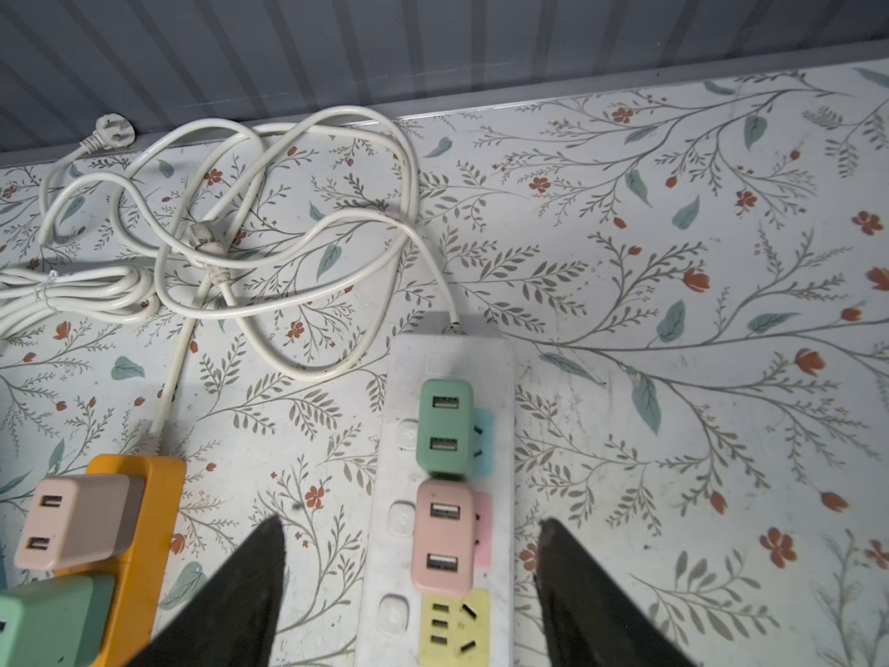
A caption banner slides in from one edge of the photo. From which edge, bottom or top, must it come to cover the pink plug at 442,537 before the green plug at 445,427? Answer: Bottom
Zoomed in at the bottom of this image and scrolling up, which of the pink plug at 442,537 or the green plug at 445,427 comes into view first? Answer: The pink plug
